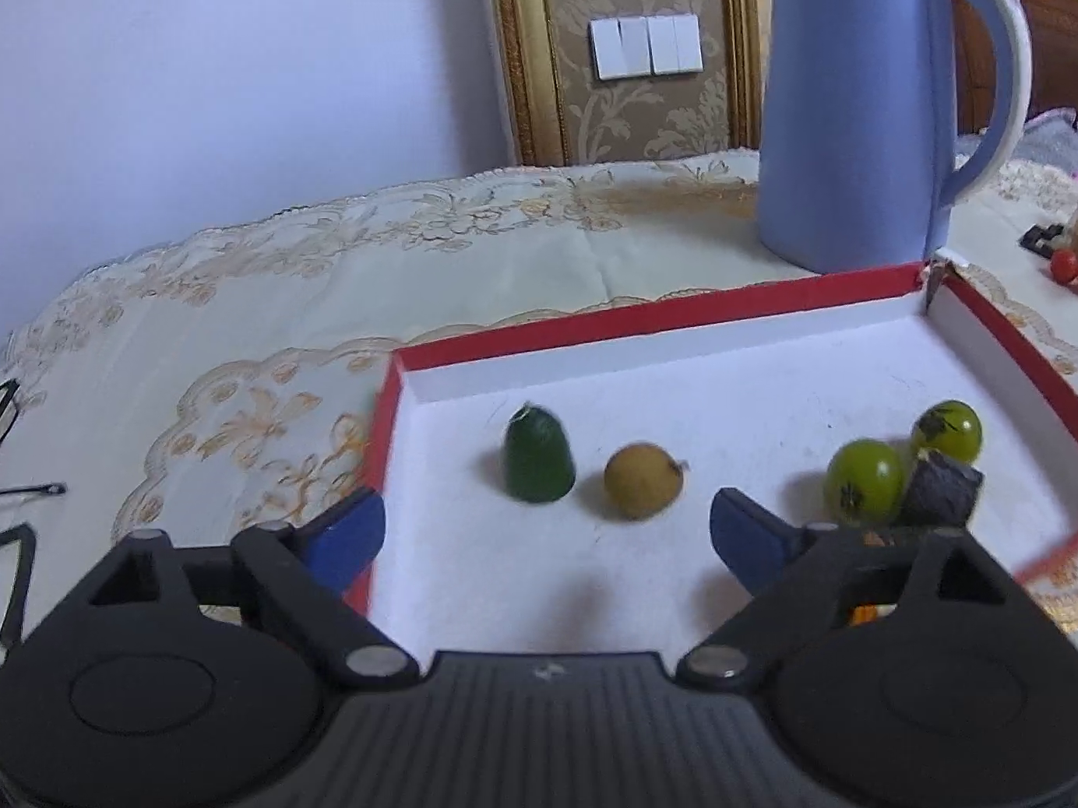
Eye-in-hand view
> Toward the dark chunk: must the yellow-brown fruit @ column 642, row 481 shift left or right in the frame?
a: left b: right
b
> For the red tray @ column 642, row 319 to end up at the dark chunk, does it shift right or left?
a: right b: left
a
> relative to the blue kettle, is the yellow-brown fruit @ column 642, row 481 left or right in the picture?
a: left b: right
a
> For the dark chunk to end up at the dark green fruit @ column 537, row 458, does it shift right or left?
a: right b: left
b
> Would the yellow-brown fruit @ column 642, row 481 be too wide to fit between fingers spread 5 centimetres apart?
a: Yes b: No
b
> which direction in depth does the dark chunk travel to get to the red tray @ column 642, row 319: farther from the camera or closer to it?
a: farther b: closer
a
